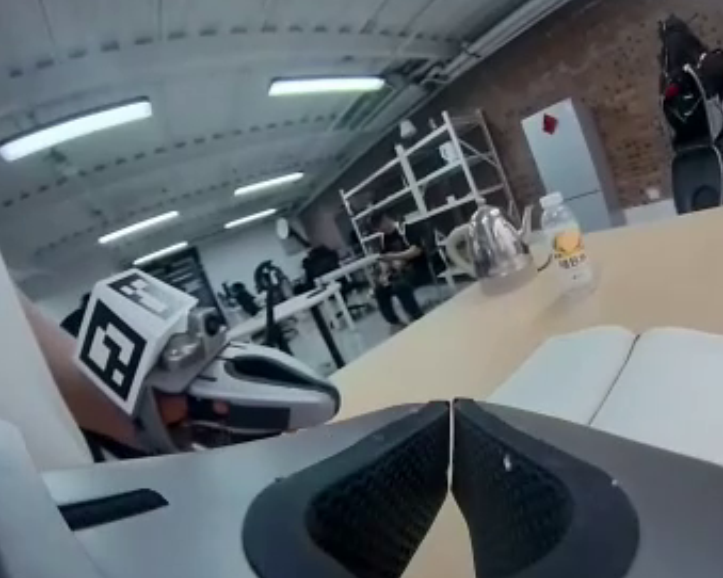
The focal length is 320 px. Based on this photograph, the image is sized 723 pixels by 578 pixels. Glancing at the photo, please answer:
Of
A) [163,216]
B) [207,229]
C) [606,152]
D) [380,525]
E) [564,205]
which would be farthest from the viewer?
[207,229]

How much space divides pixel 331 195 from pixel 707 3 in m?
5.309

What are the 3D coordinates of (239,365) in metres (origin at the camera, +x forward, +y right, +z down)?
(0.253, -0.095, 0.059)

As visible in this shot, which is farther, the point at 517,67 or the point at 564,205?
the point at 517,67

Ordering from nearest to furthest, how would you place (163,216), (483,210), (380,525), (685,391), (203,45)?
(380,525) → (685,391) → (483,210) → (203,45) → (163,216)

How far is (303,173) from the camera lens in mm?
5071

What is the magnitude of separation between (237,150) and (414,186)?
2.280 metres

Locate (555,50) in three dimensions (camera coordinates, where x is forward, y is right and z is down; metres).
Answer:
(2.224, 1.774, -2.332)

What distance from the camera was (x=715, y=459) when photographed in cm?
12.6

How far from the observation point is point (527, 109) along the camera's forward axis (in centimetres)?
277.1

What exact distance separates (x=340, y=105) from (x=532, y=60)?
2.398 m

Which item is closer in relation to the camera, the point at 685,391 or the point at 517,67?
the point at 685,391

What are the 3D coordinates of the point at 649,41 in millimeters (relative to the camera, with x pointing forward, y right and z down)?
(1496, 2282, -2061)

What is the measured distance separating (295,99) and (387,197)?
1.880 metres

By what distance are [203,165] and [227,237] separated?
61.94 inches

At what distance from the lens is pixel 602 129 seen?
2212mm

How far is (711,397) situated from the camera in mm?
164

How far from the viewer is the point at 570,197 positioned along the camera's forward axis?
2293mm

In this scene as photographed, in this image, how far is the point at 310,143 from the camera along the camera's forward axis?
4457 millimetres

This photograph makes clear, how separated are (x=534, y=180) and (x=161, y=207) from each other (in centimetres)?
513.4

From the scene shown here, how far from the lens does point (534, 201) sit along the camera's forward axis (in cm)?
319.6

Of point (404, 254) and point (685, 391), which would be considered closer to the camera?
point (685, 391)

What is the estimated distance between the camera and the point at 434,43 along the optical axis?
280.1 centimetres
